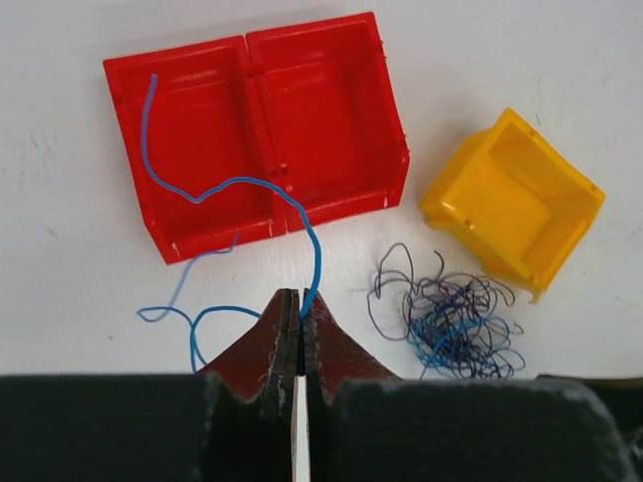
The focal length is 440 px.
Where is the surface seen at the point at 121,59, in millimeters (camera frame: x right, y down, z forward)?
(-165, -149, 352)

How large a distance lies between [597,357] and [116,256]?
0.567 m

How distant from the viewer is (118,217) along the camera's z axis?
42.7cm

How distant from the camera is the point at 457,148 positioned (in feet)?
1.633

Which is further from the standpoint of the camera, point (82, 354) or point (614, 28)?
point (614, 28)

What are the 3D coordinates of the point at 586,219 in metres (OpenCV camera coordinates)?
(0.286, -0.023, 0.478)

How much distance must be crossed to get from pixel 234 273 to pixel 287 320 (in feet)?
1.152

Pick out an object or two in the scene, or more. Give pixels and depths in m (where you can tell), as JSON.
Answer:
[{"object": "red bins", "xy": [328, 25], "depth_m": 0.386}, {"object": "single blue cable", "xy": [217, 186]}]

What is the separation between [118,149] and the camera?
0.426 metres

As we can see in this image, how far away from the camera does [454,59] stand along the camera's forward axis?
0.495m

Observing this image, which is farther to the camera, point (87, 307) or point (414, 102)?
point (414, 102)

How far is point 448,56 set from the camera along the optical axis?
49.4 centimetres

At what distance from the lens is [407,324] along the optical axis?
1.597 feet

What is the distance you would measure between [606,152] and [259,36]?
435mm

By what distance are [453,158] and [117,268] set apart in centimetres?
37.4

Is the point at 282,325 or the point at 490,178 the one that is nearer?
the point at 282,325

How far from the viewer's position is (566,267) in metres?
0.527

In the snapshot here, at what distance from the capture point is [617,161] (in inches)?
21.19
